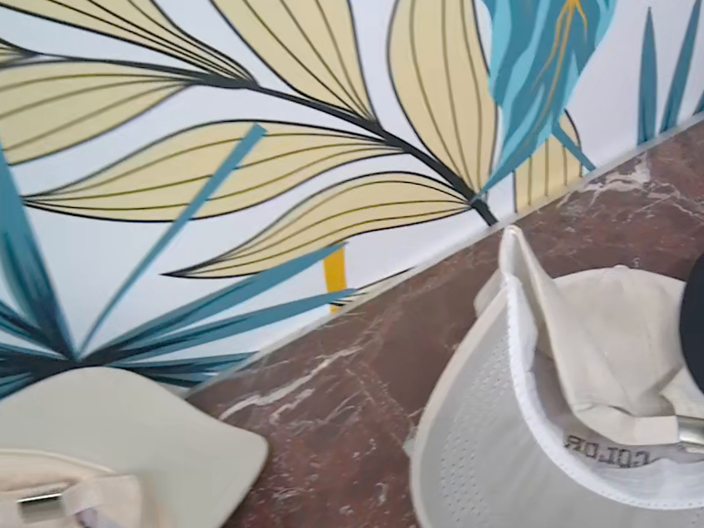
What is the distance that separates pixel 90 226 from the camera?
466 mm

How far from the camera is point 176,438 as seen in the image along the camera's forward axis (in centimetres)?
44.2

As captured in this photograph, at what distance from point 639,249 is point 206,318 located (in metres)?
0.355

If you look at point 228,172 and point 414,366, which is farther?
point 228,172

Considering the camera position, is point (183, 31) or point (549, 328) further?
point (183, 31)

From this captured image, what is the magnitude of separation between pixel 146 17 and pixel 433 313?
0.842 feet

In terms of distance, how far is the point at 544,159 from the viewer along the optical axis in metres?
0.536

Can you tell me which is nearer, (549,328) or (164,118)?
(549,328)

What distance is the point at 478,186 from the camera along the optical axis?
53.0 centimetres

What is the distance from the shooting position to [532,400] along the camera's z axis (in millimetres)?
299

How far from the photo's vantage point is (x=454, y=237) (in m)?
0.545

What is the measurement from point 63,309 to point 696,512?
45.0cm

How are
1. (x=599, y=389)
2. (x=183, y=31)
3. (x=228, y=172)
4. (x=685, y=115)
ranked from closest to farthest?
1. (x=599, y=389)
2. (x=183, y=31)
3. (x=228, y=172)
4. (x=685, y=115)

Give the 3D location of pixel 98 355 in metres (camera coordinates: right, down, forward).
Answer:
(-0.190, 0.072, 0.513)

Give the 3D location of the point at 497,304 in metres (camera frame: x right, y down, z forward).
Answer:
(0.080, 0.021, 0.313)

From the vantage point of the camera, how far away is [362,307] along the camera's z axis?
507mm

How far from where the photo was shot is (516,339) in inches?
12.06

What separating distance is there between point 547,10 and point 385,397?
1.034 feet

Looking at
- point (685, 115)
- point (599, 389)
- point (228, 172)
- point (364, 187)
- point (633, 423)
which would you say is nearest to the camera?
point (633, 423)

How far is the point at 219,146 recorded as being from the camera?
46.3 centimetres

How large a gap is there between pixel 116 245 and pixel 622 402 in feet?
1.207

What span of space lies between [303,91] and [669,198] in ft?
0.981

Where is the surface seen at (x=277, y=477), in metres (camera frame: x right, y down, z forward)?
(-0.049, 0.139, 0.412)
